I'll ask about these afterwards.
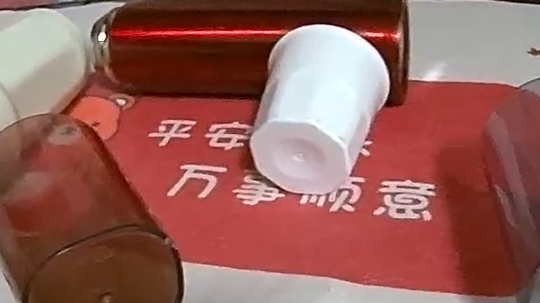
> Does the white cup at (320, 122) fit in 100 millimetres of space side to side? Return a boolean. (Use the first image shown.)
True
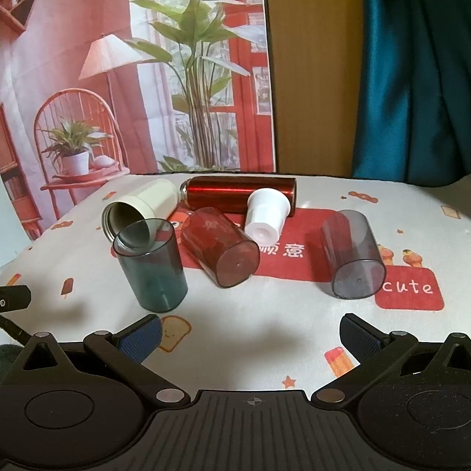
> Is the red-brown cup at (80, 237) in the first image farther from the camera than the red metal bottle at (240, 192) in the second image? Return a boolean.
False
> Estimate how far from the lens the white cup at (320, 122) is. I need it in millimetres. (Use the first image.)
275 millimetres.
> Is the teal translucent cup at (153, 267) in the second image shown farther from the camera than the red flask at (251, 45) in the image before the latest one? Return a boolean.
False
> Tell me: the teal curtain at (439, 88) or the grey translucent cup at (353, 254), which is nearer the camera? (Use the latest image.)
The grey translucent cup.
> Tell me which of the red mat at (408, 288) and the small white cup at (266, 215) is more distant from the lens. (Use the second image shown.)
The small white cup.
